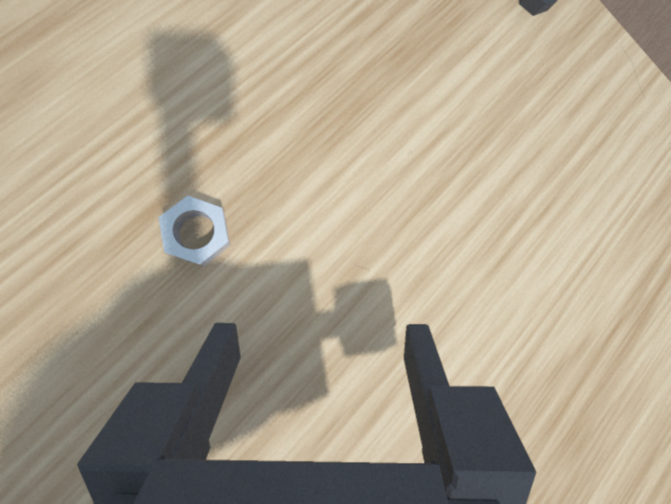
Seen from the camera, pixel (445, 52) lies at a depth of 8 inches.
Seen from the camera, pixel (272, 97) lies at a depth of 7 inches.
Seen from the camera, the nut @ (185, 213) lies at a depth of 6 inches.
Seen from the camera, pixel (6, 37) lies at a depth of 6 inches.
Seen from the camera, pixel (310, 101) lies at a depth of 7 inches.
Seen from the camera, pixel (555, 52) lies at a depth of 9 inches.
